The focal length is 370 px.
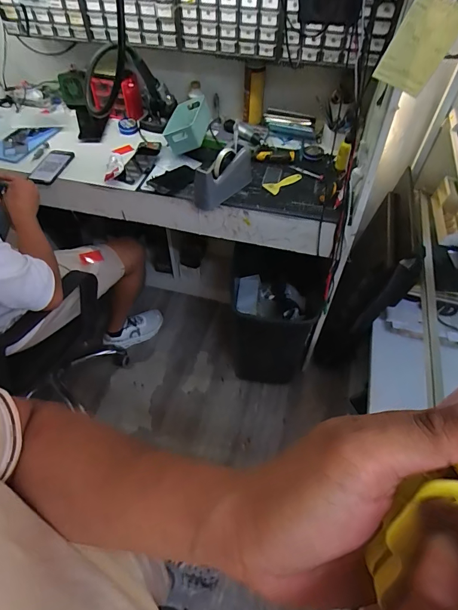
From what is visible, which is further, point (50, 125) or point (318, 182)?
point (50, 125)

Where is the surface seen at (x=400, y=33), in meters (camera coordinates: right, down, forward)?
(0.307, -0.485, 0.660)

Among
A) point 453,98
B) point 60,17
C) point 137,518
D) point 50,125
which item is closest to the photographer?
point 137,518

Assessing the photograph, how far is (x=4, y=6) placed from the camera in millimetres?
882

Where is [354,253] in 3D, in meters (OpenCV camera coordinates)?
(0.446, -0.182, 1.319)

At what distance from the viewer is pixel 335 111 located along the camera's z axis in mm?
1091

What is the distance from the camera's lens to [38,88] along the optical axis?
1.192m

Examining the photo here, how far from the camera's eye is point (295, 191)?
1.030 meters

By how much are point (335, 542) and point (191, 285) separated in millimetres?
1652

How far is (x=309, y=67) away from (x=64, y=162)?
0.734 metres

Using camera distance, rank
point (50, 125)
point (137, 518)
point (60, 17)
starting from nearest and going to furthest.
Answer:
1. point (137, 518)
2. point (60, 17)
3. point (50, 125)

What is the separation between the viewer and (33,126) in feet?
3.651

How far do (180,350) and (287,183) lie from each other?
0.855 m

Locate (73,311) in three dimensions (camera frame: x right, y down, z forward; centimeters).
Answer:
(-46.0, 1.9, 109.4)

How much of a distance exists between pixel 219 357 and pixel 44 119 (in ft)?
3.418

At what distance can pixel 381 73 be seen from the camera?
713mm

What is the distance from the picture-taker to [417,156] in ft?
3.918

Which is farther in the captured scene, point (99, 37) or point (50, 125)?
point (50, 125)

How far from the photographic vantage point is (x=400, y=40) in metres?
0.666

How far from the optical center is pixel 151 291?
69.95 inches

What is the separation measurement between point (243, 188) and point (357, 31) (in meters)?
0.423

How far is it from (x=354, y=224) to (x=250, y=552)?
885 mm

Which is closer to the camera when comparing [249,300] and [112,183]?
[112,183]
